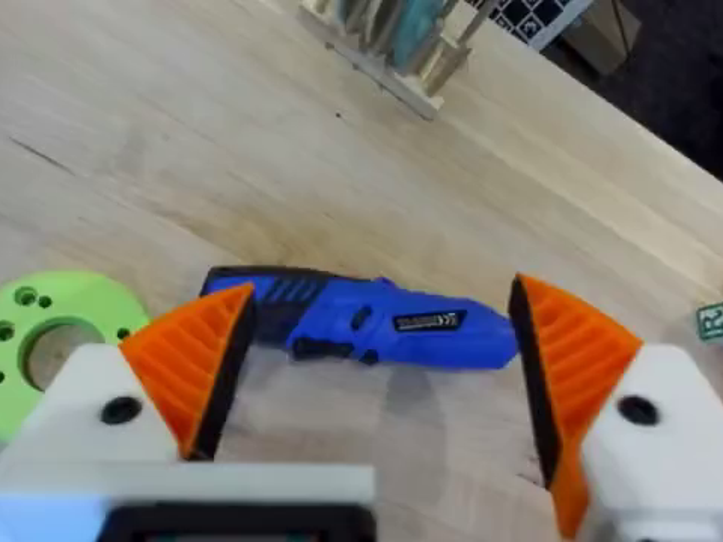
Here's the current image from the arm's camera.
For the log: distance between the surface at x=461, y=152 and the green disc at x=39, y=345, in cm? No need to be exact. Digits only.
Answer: 32
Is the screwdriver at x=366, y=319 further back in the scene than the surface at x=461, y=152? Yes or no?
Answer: No.
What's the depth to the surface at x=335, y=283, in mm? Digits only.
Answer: 316
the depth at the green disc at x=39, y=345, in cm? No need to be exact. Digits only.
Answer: 28
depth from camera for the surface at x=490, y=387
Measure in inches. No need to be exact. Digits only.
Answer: 15
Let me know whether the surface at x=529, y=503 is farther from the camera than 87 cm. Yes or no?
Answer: No.
